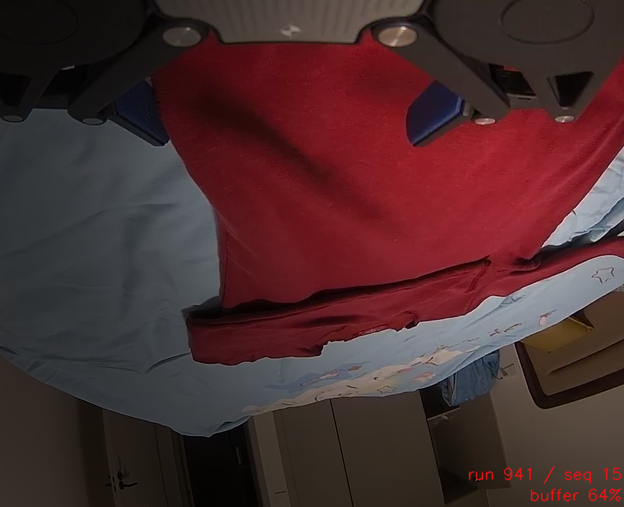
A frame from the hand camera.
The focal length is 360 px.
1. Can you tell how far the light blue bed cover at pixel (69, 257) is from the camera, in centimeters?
22.5
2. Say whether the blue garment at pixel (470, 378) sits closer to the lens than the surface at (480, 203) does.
No
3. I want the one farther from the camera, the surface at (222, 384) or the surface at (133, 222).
surface at (222, 384)
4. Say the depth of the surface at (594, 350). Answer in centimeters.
156.0
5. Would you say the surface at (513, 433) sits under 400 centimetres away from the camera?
Yes
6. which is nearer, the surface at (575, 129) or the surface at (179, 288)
surface at (575, 129)
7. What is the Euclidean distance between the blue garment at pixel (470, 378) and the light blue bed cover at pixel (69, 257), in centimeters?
294.8
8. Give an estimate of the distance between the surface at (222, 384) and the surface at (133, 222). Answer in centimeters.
56.4
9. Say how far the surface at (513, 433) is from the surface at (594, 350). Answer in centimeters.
124.6
